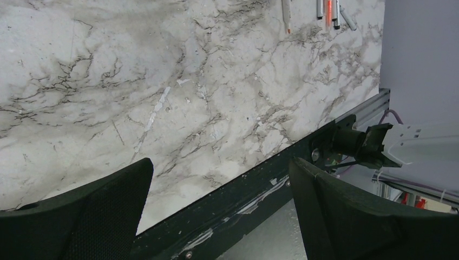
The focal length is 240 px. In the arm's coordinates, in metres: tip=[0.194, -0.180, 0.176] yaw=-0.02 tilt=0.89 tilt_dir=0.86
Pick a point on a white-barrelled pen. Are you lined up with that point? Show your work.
White-barrelled pen: at (286, 13)
Going straight down, the gripper lands at: (136, 123)
Gap right in the picture ≈ 0.254 m
Gap up in the picture ≈ 0.158 m
Picture right, in the arm's axes = (cos(yaw), sin(yaw)) = (cos(-0.02), sin(-0.02)) = (1.000, -0.020)
Picture up, in the arm's axes = (-sin(yaw), cos(yaw)) = (0.020, 1.000)
Move = gap right * picture right + gap up * picture up = 0.254 * (1.000, -0.020) + 0.158 * (0.020, 1.000) = (0.257, 0.153) m
Target = tip + move = (0.194, -0.180) + (0.257, 0.153) = (0.451, -0.027) m
Length of the move = sqrt(0.257^2 + 0.153^2) = 0.299 m
Lined up (within 0.02 m)? 0.299 >= 0.02, so no
